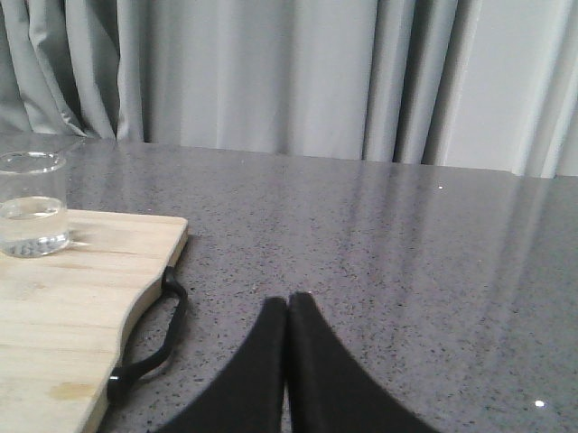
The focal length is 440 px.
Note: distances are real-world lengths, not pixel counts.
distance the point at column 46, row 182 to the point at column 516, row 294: 35 centimetres
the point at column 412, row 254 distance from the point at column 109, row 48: 53 centimetres
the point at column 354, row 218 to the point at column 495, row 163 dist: 37 centimetres
